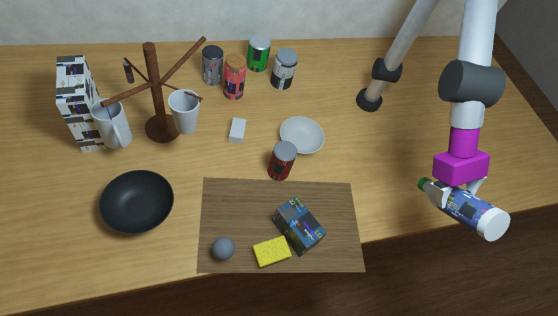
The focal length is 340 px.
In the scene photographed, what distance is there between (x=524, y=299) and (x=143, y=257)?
196.3cm

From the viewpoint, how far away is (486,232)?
1.917ft

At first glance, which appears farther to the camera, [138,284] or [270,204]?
[270,204]

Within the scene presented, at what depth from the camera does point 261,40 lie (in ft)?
3.79

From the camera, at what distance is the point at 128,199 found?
0.90 m

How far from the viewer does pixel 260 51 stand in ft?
3.75

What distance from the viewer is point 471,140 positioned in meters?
0.59

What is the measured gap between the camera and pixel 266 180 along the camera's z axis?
1.00m

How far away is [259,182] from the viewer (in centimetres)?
99.5

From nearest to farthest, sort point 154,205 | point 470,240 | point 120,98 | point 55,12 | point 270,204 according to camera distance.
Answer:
point 120,98, point 154,205, point 270,204, point 55,12, point 470,240

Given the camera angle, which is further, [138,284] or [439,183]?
[138,284]

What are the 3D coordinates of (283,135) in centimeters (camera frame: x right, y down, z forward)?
(1.3, -6.9, 107.5)

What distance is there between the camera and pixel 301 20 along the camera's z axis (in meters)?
1.29

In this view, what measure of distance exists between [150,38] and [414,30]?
0.86 metres

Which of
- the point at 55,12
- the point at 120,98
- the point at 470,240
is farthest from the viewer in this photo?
the point at 470,240

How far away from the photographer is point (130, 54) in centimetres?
116.4

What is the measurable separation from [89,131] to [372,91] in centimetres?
86.4

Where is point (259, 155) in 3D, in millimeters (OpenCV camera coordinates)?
(-59, -7, 1044)

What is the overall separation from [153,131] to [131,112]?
0.356 ft

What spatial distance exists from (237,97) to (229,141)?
17.0 centimetres

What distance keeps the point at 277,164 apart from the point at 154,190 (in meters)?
0.33

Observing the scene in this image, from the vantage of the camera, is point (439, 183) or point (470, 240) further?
point (470, 240)

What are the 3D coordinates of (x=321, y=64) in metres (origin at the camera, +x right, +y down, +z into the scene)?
(0.162, -0.357, 1.309)
